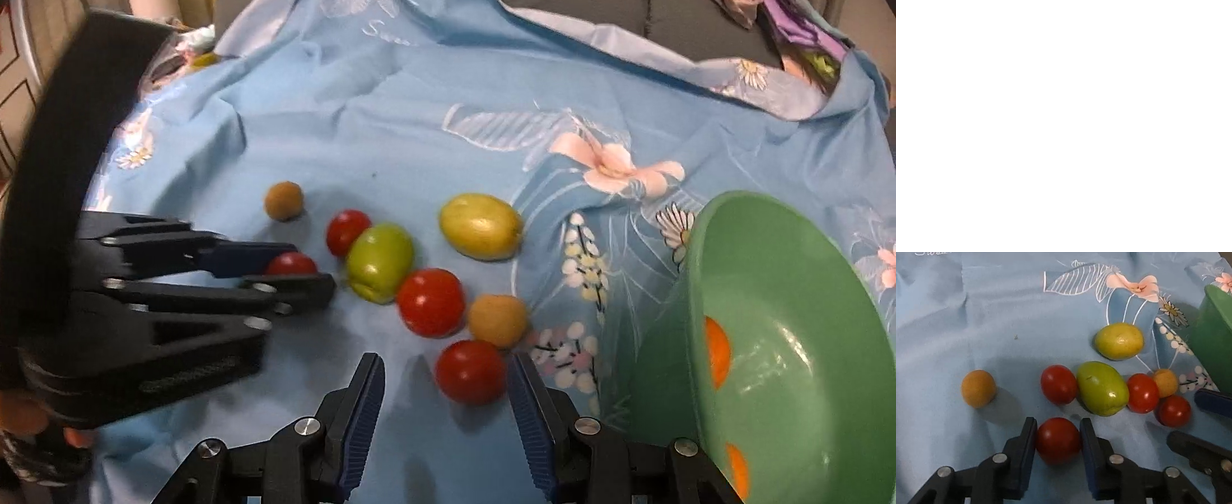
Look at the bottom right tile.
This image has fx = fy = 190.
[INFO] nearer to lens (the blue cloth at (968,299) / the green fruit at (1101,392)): green fruit
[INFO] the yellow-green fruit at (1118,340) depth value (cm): 15.0
